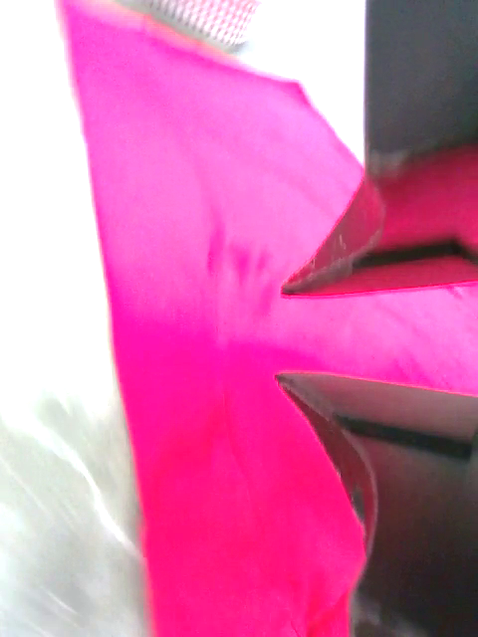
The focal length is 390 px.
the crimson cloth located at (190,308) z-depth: 24.7 cm
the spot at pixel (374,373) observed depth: 27.1 cm
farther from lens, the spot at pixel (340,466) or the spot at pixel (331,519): the spot at pixel (331,519)
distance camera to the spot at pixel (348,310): 30.2 cm
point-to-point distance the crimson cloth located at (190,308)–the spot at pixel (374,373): 13.5 cm
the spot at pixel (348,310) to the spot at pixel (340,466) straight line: 22.5 cm
